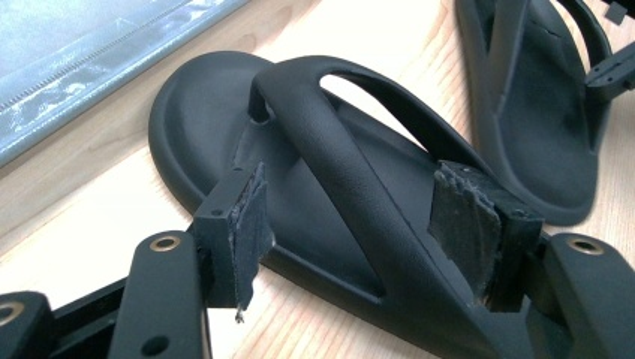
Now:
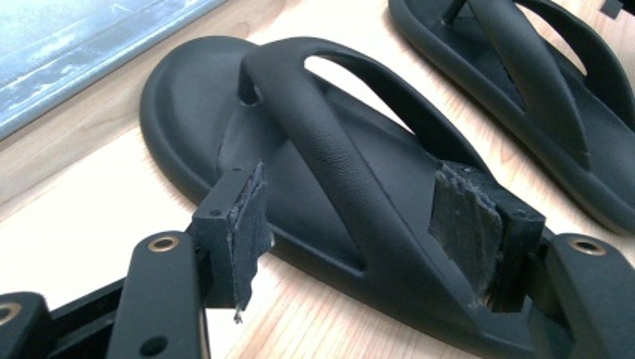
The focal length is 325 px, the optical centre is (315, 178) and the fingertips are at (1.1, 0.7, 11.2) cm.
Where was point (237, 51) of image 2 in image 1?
[246, 67]
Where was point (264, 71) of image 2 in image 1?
[277, 90]
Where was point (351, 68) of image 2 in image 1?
[366, 86]
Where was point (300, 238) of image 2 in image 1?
[309, 260]
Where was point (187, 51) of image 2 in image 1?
[196, 68]
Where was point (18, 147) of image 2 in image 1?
[24, 170]
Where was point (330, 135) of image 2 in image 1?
[341, 148]
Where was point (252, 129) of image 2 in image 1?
[263, 149]
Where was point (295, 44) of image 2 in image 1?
[310, 63]
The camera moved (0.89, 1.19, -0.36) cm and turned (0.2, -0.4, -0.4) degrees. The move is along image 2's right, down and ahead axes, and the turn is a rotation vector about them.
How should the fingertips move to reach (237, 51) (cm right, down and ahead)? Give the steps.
In image 1: (246, 67)
Lens distortion: small
Corrected for the turn = (246, 67) rotated by (-0.2, 0.4, 0.4) degrees = (249, 68)
Parallax in y = 68 - 51 = 17 px
Pixels from centre = 68 - 178 = -110 px
Depth = (focal length · move down - pixels from centre · move ahead) / parallax = (325 · 1.19 - (-110) · (-0.36)) / 17 = (386.75 - 39.6) / 17 = 347.15 / 17 = 20.4 cm
Right of the camera = (x - centre x) · depth / focal length = (237 - 315) · 20.4 / 325 = -4.9 cm
Down from the camera = (y - centre y) · depth / focal length = (51 - 178) · 20.4 / 325 = -8.0 cm
Offset = (right, down, depth) - fingertips = (-4.9, -8.0, 20.4) - (1.1, 0.7, 11.2) = (-6.0, -8.7, 9.2) cm
Between the fingers? no
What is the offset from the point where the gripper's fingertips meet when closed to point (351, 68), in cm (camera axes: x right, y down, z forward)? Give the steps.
In image 1: (366, 86)
Lens distortion: small
Corrected for the turn = (366, 86) rotated by (-0.2, 0.4, 0.4) degrees = (369, 87)
Parallax in y = 87 - 68 = 19 px
Pixels from centre = 87 - 178 = -91 px
Depth = (focal length · move down - pixels from centre · move ahead) / parallax = (325 · 1.19 - (-91) · (-0.36)) / 19 = (386.75 - 32.76) / 19 = 353.99 / 19 = 18.6 cm
Right of the camera = (x - centre x) · depth / focal length = (351 - 315) · 18.6 / 325 = 2.1 cm
Down from the camera = (y - centre y) · depth / focal length = (68 - 178) · 18.6 / 325 = -6.3 cm
Offset = (right, down, depth) - fingertips = (2.1, -6.3, 18.6) - (1.1, 0.7, 11.2) = (1.0, -7.0, 7.4) cm
Between the fingers? no
